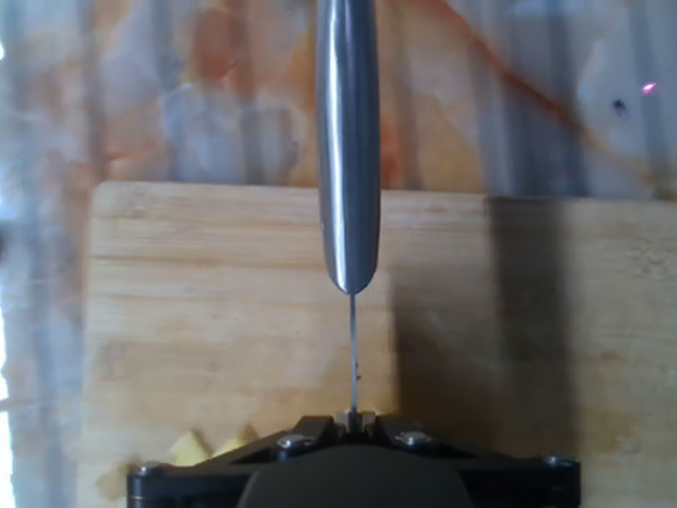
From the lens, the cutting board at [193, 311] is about 0.304 m away.
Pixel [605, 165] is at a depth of 0.304 m.
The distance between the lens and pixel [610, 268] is 0.285 m.
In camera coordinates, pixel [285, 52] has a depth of 0.323 m.
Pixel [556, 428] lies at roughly 0.284 m from the camera.
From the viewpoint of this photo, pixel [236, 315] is 0.302 m away.
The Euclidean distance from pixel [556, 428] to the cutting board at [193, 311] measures 0.175 m.
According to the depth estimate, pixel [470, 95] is 0.312 m from the camera.
